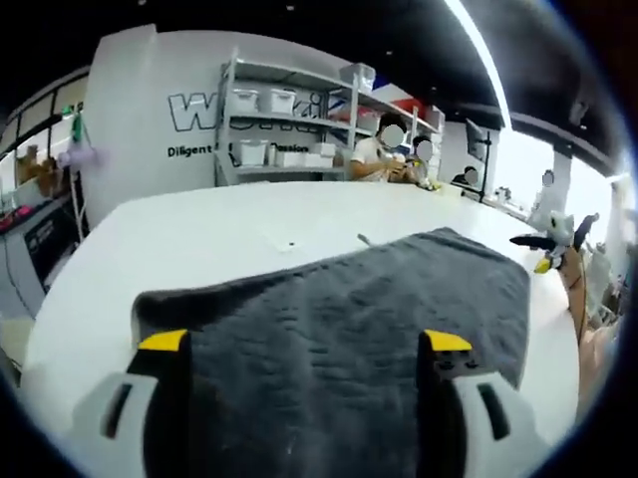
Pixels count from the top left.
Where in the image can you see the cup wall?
not in view
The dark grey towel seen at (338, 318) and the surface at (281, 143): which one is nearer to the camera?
the dark grey towel seen at (338, 318)
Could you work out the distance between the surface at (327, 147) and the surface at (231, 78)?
around 4.5 feet
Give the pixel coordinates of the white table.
(210, 234)
